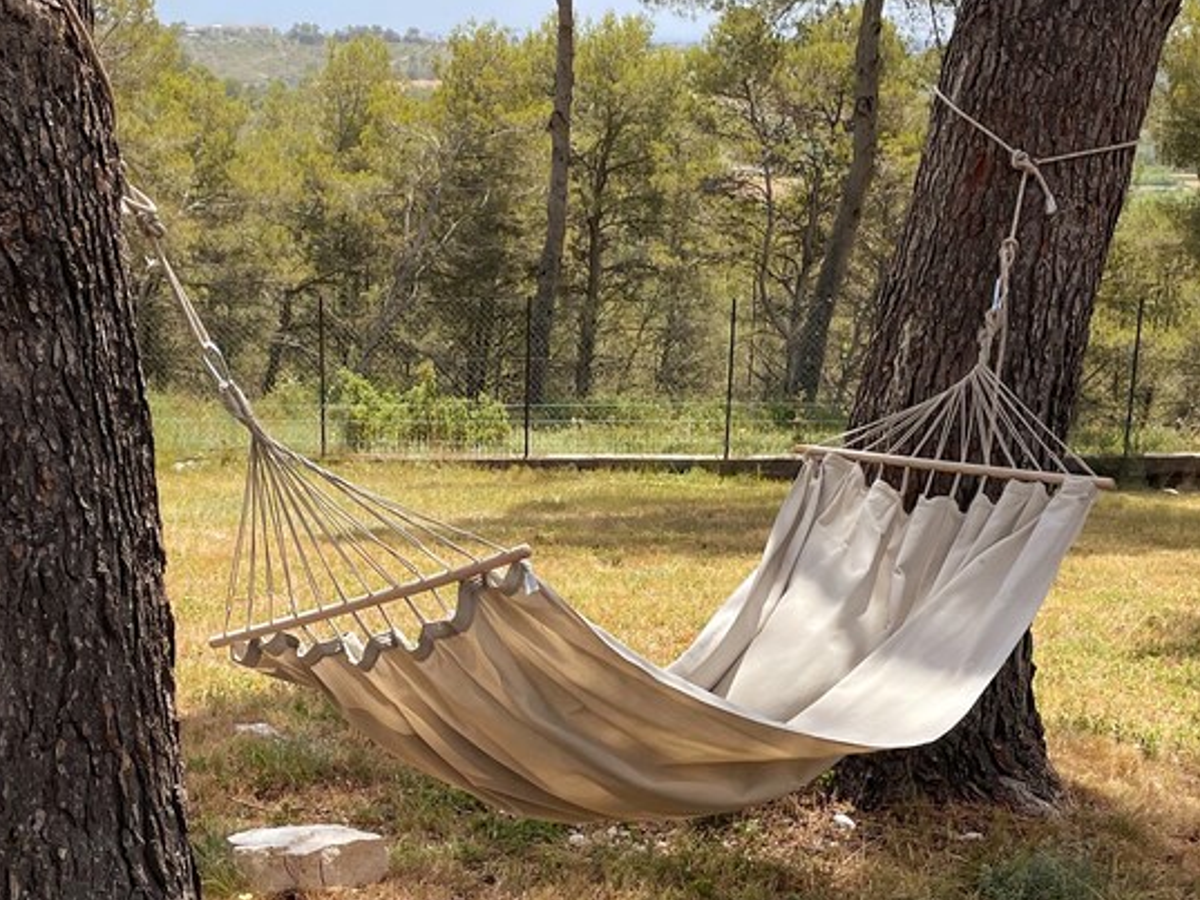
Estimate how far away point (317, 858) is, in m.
2.959
